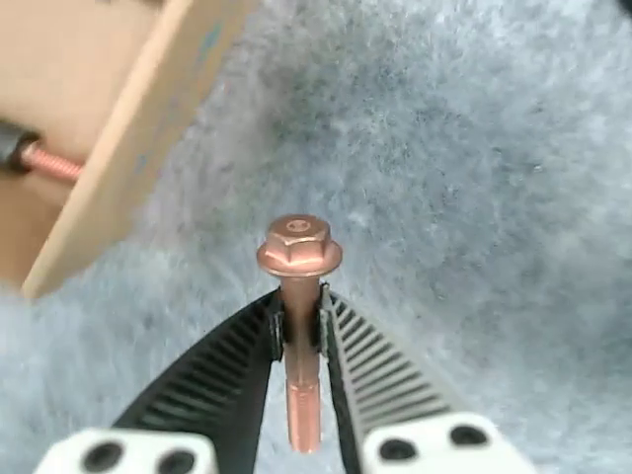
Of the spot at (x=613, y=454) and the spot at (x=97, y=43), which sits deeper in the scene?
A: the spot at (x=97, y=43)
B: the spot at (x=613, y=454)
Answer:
B
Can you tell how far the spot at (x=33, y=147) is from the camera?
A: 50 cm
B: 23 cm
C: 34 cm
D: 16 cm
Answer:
D
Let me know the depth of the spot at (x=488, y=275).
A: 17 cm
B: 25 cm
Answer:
A
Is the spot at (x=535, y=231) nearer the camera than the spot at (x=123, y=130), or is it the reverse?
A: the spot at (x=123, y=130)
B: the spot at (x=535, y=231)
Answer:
A
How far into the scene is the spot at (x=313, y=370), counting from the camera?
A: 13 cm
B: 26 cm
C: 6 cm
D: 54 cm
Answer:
A
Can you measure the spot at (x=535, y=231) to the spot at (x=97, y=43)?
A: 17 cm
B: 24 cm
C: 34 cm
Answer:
A
